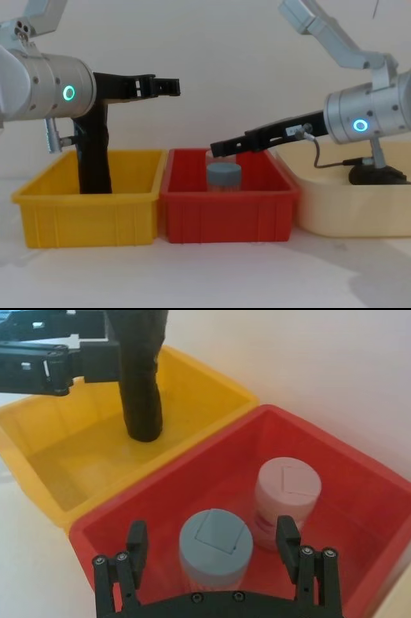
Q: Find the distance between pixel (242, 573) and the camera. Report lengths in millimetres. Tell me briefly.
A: Its depth is about 192 millimeters.
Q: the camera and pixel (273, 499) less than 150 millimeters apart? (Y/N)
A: N.
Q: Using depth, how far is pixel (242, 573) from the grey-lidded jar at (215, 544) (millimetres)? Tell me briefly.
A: Best guess: 24 millimeters.
